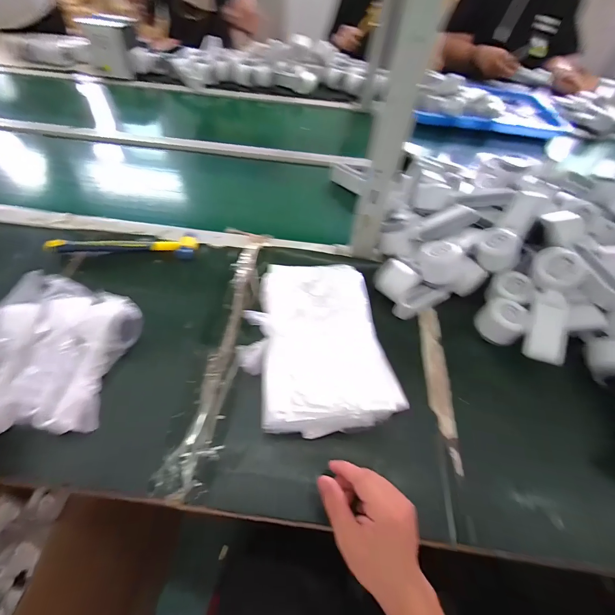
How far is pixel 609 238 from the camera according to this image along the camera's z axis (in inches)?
21.43

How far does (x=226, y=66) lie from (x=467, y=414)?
1192 mm

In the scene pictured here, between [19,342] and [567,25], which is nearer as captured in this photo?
[19,342]

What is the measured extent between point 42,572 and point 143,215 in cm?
180.4

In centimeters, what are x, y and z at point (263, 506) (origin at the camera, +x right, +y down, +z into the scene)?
(-5.1, 22.7, 37.3)

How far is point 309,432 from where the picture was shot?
398 millimetres

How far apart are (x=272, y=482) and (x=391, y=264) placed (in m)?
0.357

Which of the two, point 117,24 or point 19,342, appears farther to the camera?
point 117,24

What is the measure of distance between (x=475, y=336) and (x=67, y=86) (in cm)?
192.9

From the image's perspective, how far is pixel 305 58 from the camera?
3.519ft

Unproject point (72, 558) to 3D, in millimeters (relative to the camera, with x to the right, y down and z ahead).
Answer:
(-357, 380, 495)

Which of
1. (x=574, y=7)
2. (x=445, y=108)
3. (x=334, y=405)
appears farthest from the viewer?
(x=574, y=7)

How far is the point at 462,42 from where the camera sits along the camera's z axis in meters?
1.315

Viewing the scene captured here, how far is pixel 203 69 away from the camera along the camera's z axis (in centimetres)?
99.3

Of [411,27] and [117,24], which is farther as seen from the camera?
[411,27]

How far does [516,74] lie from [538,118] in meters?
0.445

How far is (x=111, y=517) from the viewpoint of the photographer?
571mm

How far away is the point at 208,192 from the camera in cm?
193.3

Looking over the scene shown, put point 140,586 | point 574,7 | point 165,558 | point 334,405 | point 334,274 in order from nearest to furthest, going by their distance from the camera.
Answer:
point 334,405 → point 334,274 → point 140,586 → point 165,558 → point 574,7

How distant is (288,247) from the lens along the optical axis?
61.1 centimetres

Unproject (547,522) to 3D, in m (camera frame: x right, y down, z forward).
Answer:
(0.282, 0.251, 0.387)

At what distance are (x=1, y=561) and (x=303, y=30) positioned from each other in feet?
8.242

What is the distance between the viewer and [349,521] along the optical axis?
32.4 cm
